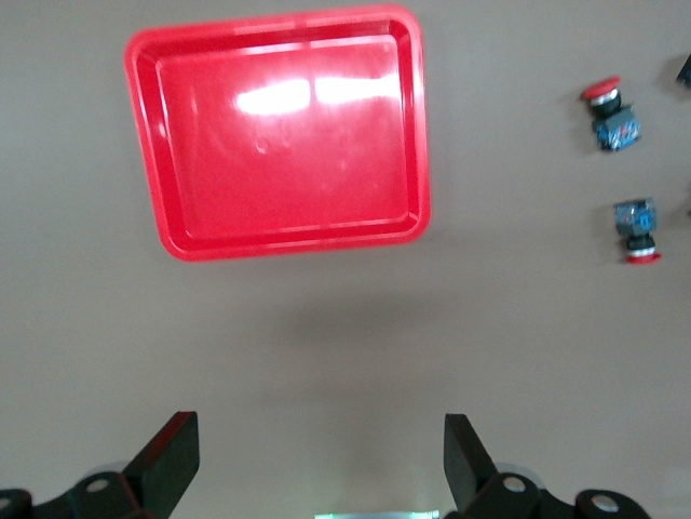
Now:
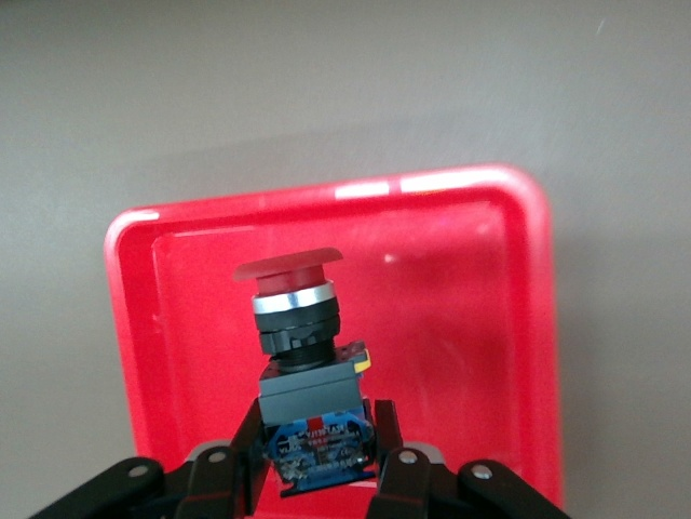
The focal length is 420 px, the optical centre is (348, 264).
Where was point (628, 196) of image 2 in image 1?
[462, 35]
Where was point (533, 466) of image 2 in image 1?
[413, 197]
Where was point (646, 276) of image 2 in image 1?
[470, 83]
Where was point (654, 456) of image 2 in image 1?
[475, 189]
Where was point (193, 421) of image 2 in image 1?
[193, 200]
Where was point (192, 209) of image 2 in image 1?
[198, 33]
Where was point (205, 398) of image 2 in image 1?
[202, 182]
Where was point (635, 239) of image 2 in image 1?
[465, 61]
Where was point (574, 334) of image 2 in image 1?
[435, 119]
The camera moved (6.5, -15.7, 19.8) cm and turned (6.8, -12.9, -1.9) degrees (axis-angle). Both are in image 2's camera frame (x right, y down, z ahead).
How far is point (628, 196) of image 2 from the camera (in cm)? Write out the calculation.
In image 1: (462, 35)
Lens distortion: small
With the camera's turn undone = (462, 35) rotated by (-6.8, 12.9, 1.9) degrees = (569, 84)
Parallax in y = 84 - 196 = -112 px
Pixels from centre = 84 - 264 = -180 px
Depth = (focal length × move down - pixels from centre × move ahead) / parallax = (420 × (-15.7) - (-180) × 19.8) / (-112) = (-6594 - (-3564)) / (-112) = -3030 / (-112) = 27.1 cm
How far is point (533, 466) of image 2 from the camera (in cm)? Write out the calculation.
In image 1: (413, 197)
Lens distortion: small
With the camera's turn undone = (413, 197) rotated by (-6.8, 12.9, 1.9) degrees = (515, 249)
Parallax in y = 249 - 466 = -217 px
Pixels from centre = 249 - 264 = -15 px
Depth = (focal length × move down - pixels from centre × move ahead) / parallax = (420 × (-15.7) - (-15) × 19.8) / (-217) = (-6594 - (-297)) / (-217) = -6297 / (-217) = 29.0 cm
